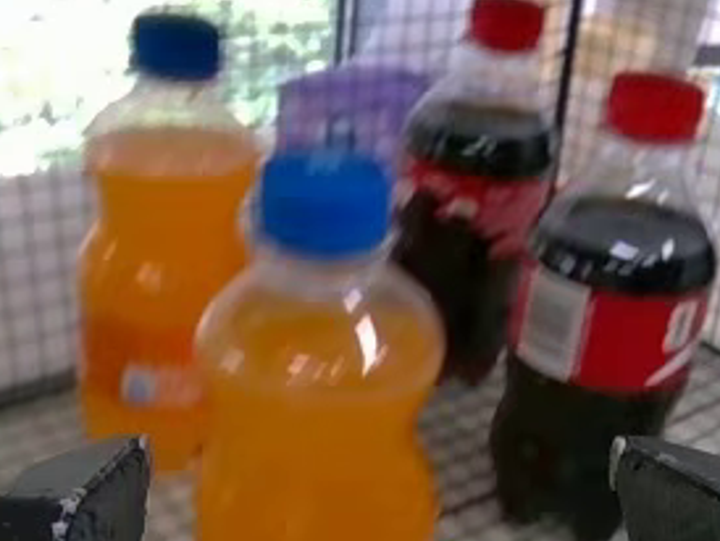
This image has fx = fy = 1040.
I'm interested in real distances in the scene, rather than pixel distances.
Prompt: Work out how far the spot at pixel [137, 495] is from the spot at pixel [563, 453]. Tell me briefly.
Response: approx 26.8cm

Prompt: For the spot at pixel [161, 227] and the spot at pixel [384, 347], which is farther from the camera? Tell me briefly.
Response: Probably the spot at pixel [161, 227].

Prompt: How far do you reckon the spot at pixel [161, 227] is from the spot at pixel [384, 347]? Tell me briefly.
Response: About 11.7cm, straight-line.

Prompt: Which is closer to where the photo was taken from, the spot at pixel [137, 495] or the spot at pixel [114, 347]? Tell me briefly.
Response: The spot at pixel [137, 495] is closer to the camera.

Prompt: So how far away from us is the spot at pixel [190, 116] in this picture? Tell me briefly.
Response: About 32.8cm.

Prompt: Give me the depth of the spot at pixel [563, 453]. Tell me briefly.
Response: I'd estimate 34.6cm.

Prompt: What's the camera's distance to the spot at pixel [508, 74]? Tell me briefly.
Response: About 39.2cm from the camera.

